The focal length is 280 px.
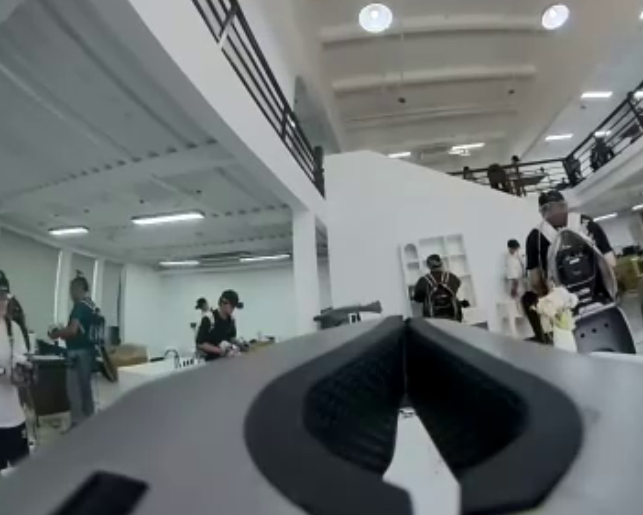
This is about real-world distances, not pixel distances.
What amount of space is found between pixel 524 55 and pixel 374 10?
16.225 ft

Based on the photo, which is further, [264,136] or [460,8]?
[460,8]

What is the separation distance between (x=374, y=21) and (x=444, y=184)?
3.043 m

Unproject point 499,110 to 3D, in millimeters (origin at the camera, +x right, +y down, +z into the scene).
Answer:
(5686, -4647, 6856)

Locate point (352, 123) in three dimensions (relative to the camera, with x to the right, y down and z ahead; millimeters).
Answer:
(828, -4119, 7932)

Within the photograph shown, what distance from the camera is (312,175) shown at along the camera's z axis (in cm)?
492.5

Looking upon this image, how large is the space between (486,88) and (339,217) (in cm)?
598.8

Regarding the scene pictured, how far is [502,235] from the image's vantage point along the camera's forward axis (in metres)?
3.965

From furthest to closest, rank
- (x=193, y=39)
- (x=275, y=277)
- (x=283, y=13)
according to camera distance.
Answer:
(x=275, y=277) → (x=283, y=13) → (x=193, y=39)

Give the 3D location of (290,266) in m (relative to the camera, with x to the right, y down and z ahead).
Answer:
(-0.806, 0.242, 7.548)

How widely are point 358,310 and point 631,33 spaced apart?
7.961 m

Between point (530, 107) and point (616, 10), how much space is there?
13.749 feet

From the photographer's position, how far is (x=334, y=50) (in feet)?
17.320

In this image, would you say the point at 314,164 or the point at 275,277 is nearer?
the point at 314,164

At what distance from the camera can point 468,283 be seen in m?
3.971

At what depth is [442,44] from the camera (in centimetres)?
474.6

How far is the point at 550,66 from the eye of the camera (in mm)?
4549

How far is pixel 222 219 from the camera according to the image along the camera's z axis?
15.923ft

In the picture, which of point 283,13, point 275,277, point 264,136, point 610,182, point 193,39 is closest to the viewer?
point 193,39

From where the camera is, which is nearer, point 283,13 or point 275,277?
point 283,13

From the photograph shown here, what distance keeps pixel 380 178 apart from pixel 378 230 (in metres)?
0.953

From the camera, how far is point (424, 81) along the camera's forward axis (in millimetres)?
5847

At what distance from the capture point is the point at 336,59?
5.548 metres
